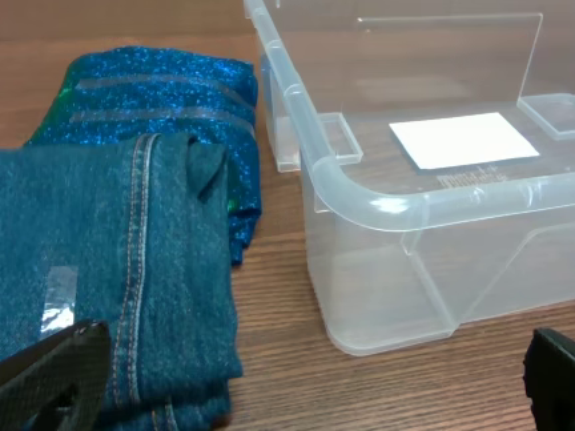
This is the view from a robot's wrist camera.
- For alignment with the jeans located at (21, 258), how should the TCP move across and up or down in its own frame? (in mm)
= left: 145, then down: 49
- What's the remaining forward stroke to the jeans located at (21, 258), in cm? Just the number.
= 10.4
